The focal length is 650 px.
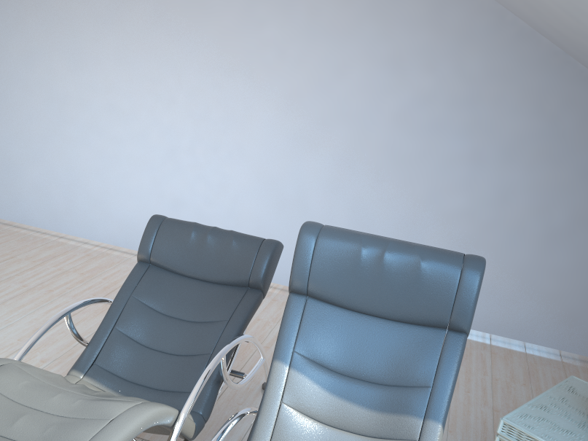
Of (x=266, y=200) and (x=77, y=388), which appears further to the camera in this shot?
(x=266, y=200)

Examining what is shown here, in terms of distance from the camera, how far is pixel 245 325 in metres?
3.11

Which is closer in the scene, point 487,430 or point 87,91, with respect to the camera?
point 487,430

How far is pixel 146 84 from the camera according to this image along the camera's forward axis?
17.0 ft

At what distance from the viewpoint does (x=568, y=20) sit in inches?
117

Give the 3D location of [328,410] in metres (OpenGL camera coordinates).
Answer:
(0.13, -0.71, -2.42)

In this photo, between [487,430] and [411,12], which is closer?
[487,430]

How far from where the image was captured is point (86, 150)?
5.48 meters

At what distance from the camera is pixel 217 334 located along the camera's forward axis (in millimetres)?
3049

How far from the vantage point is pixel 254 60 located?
4916 millimetres

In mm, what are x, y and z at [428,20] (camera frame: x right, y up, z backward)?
(925, 1377, -4530)

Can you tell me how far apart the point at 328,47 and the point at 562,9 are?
7.09ft

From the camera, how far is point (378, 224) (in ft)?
16.2

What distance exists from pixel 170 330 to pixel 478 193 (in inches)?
102

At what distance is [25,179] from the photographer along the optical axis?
18.7 ft

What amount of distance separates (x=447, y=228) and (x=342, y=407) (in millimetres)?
2654

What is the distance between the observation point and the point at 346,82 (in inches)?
188

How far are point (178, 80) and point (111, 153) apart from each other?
0.88 meters

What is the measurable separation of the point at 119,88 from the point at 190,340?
290cm

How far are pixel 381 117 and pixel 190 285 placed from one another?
2.15m

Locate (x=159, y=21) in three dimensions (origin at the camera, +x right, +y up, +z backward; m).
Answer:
(-1.05, 1.55, -5.04)

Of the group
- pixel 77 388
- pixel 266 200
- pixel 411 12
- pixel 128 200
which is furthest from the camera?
pixel 128 200

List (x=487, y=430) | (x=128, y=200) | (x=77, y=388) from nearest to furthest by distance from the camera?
(x=77, y=388)
(x=487, y=430)
(x=128, y=200)
